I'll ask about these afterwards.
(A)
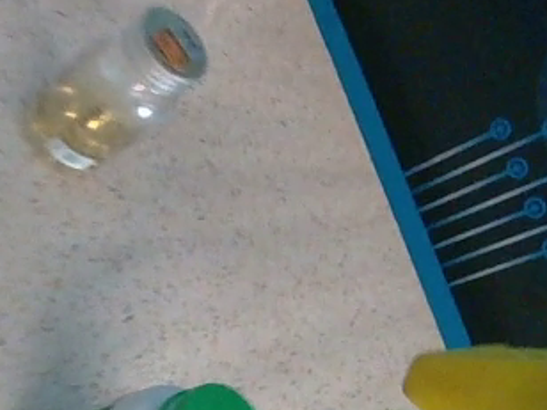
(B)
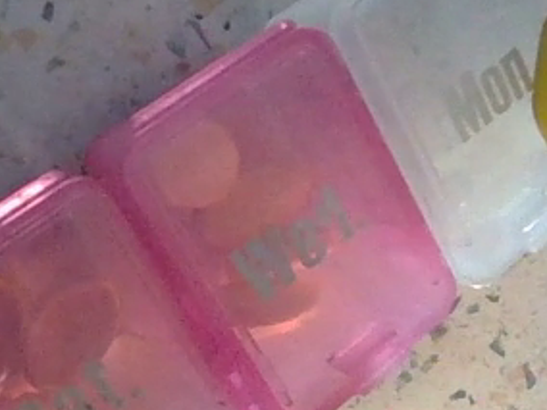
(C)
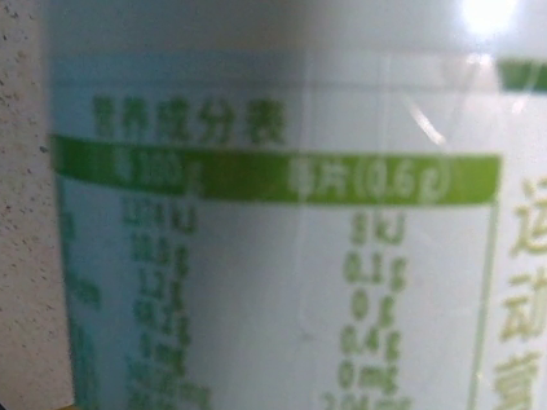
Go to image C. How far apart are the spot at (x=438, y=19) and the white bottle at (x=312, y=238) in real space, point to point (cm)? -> 1.9cm
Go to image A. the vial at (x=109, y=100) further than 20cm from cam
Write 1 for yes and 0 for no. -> 1
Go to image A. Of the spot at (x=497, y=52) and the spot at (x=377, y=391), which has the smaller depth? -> the spot at (x=377, y=391)
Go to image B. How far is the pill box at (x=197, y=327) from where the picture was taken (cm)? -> 7.8cm
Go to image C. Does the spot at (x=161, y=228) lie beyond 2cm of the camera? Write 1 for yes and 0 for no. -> 1
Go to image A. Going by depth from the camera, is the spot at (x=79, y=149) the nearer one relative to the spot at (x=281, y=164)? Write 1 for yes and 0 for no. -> 1
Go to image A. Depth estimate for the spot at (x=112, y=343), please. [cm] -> 33.7cm
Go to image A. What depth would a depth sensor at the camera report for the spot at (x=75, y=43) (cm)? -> 40.0cm
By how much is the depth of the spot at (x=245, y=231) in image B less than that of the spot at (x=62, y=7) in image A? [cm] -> 32.6cm
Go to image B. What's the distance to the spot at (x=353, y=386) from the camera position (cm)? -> 8.7cm
